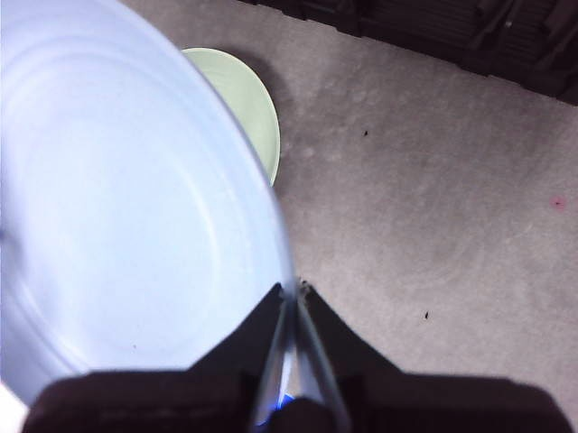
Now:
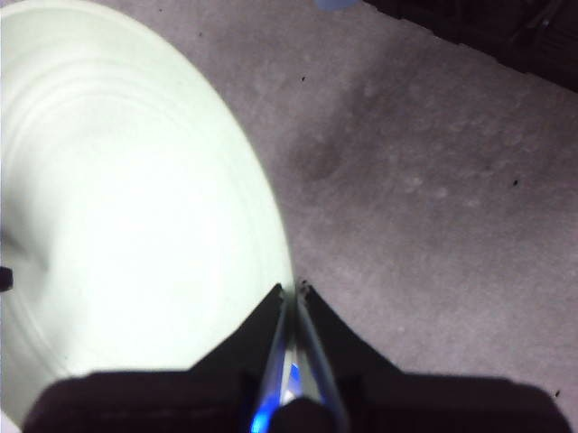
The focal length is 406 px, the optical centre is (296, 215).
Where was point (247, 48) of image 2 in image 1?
hidden
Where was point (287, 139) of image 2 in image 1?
hidden
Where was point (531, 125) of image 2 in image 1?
[371, 81]
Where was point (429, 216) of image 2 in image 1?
[302, 175]
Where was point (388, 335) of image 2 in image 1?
hidden
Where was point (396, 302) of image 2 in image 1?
hidden
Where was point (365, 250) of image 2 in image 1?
hidden
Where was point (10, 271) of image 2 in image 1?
out of view
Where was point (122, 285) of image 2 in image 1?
out of view
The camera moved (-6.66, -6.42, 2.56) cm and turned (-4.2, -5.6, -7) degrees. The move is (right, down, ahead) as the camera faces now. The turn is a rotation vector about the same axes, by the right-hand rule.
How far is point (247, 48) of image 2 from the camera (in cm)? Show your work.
In image 1: hidden, so can't triangulate
Depth by eye ~ 43.9 cm
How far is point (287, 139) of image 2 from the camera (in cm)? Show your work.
In image 1: hidden, so can't triangulate
Depth by eye ~ 41.8 cm
